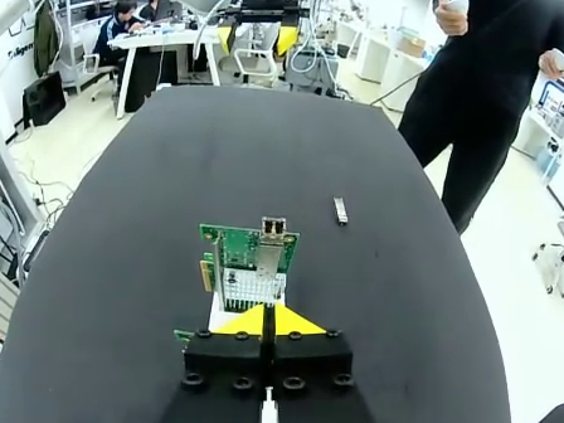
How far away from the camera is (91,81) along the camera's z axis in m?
2.707

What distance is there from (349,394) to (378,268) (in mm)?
279

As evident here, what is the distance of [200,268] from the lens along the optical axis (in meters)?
0.303

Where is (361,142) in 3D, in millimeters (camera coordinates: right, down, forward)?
(172, -148, 545)

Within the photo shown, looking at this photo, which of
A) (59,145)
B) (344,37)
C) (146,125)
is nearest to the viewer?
(146,125)

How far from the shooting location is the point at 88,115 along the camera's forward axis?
2092 millimetres

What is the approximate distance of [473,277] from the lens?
1.064 feet

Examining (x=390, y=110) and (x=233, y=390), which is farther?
(x=390, y=110)

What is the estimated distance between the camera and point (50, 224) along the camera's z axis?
1158mm

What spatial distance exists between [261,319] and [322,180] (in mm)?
354

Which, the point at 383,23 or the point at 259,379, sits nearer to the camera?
the point at 259,379

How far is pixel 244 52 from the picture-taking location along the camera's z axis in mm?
2089

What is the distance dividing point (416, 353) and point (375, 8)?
20.648ft

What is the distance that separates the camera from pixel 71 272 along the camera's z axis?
0.874 ft

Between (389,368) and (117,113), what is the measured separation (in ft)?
8.647

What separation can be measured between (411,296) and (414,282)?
0.076 ft

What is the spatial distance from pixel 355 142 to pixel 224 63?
2.258 m

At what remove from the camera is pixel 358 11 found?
180.1cm

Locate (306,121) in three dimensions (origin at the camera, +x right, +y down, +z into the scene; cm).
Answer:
(5.6, -20.5, 58.1)

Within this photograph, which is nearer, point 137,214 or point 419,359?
point 419,359

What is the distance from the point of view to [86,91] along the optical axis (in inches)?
100.35

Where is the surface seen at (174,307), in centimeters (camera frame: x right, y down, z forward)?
(-11.8, 10.6, 26.4)

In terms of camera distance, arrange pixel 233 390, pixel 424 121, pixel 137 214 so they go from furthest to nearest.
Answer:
1. pixel 424 121
2. pixel 137 214
3. pixel 233 390
